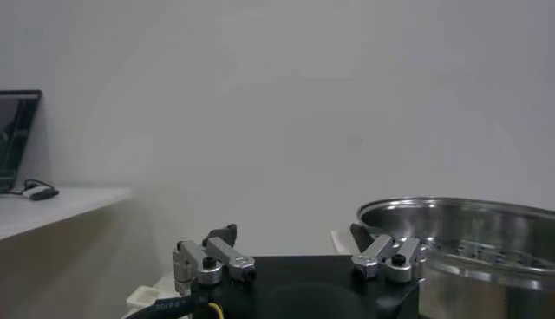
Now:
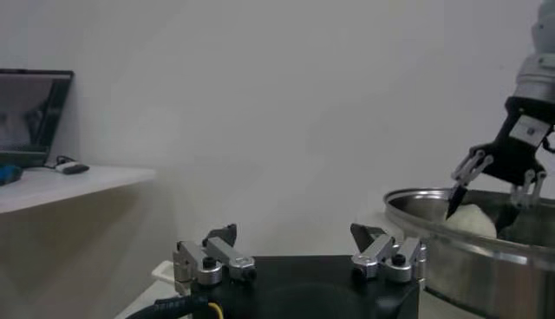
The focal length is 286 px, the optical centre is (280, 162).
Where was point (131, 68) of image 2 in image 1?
[102, 87]
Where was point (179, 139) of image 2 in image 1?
[155, 157]
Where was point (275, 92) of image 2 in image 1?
[250, 106]
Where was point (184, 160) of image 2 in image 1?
[161, 178]
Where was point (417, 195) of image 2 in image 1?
[390, 205]
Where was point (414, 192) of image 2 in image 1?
[386, 202]
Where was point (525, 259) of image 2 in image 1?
[486, 275]
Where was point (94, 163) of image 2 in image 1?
[66, 186]
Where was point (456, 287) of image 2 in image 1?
[426, 303]
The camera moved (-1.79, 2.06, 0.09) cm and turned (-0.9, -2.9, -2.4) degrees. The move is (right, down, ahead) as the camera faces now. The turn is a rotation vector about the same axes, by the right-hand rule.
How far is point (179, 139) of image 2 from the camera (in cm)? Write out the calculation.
Match in image 1: (155, 157)
Lens distortion: small
Without the rotation = (155, 157) rotated by (0.9, 2.9, 2.4) degrees = (172, 148)
Disparity in y = 148 - 139 = 9 px, too small to triangulate
Depth by eye ≈ 68.2 cm
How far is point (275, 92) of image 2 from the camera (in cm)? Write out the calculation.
Match in image 1: (250, 106)
Lens distortion: small
Without the rotation = (250, 106) rotated by (0.9, 2.9, 2.4) degrees = (267, 101)
Disparity in y = 101 - 92 = 9 px, too small to triangulate
Depth by eye ≈ 65.3 cm
